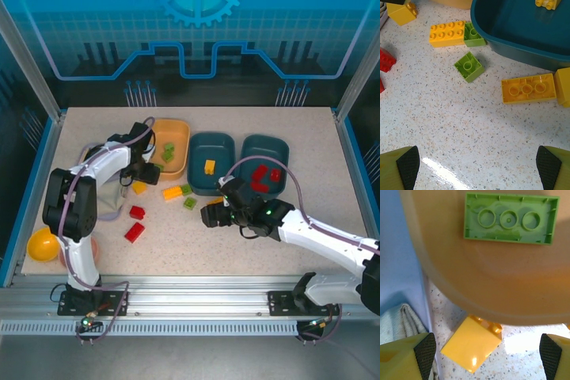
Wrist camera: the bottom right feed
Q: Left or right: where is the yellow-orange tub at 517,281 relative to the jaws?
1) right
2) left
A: 1
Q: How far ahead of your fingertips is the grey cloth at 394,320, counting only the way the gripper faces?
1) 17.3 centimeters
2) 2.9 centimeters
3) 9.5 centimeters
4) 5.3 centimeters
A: 2
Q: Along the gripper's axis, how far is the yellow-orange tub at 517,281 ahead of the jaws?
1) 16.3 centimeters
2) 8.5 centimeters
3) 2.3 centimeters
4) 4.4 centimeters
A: 4
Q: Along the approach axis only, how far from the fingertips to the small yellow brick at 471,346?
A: 1.4 centimeters
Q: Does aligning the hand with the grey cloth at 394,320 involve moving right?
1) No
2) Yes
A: 1
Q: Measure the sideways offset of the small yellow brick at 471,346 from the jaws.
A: Left by 1.2 centimeters
